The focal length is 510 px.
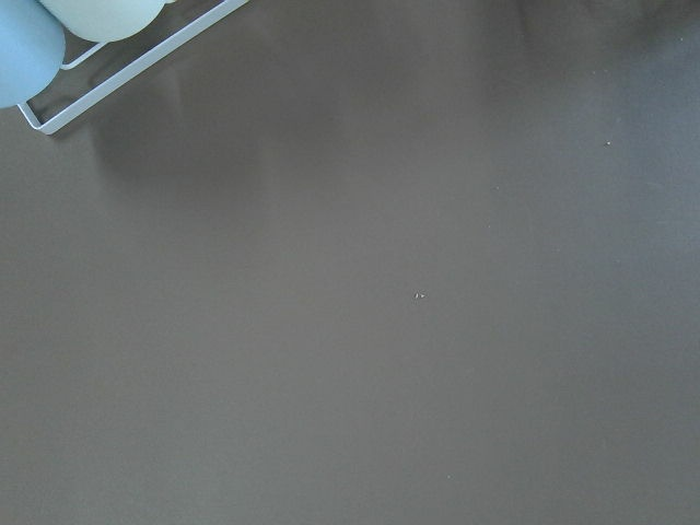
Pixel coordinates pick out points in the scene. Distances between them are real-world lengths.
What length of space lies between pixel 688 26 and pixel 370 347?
330 mm

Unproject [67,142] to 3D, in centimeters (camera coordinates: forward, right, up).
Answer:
(37.9, -21.1, 9.2)

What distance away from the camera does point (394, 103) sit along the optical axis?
0.373 meters

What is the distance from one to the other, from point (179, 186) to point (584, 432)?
1.126 feet

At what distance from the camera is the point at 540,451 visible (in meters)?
0.364

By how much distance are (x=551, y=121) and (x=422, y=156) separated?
0.097 metres

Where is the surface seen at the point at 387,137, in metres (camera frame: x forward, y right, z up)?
(0.372, 0.027, 0.094)

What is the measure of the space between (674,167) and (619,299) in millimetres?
103

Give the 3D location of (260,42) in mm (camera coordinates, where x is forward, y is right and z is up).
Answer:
(377, -66, 166)

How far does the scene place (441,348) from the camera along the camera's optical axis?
36.7cm

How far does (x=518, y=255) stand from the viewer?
368 millimetres

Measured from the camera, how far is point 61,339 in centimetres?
37.5

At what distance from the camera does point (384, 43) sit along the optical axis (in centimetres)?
37.4

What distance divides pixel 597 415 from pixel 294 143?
0.963 feet

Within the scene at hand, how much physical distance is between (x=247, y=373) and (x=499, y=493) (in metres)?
0.200

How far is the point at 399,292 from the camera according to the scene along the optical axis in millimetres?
369

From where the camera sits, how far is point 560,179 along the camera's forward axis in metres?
0.368

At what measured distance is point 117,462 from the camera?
37.1cm
